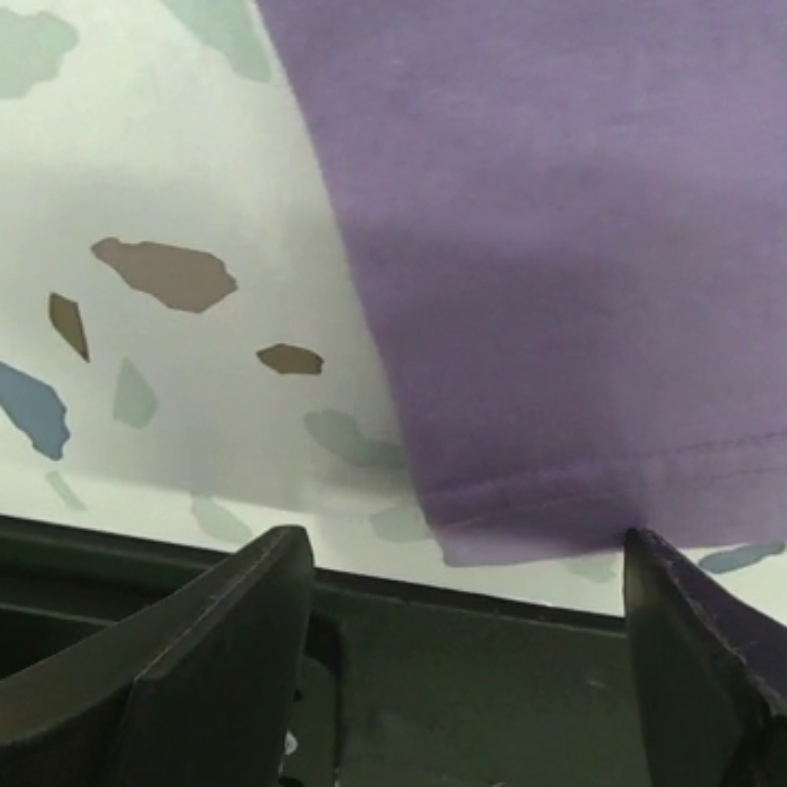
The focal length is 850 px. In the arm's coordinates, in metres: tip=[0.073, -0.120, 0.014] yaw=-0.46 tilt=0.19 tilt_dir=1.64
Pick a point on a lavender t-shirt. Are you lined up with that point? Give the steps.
Lavender t-shirt: pixel (764, 196)
Spot straight below the gripper: (467, 518)
Gap right in the picture ≈ 0.039 m
Gap up in the picture ≈ 0.065 m
Picture right, in the arm's axes = (cos(yaw), sin(yaw)) = (cos(-0.46), sin(-0.46)) = (0.896, -0.444)
Picture up, in the arm's axes = (-sin(yaw), cos(yaw)) = (0.444, 0.896)
Move = gap right * picture right + gap up * picture up = 0.039 * (0.896, -0.444) + 0.065 * (0.444, 0.896) = (0.064, 0.041) m
Goal = tip + move = (0.073, -0.120) + (0.064, 0.041) = (0.137, -0.079) m
Distance to move = sqrt(0.064^2 + 0.041^2) = 0.076 m
Lined up (within 0.02 m)? 0.076 >= 0.02, so no
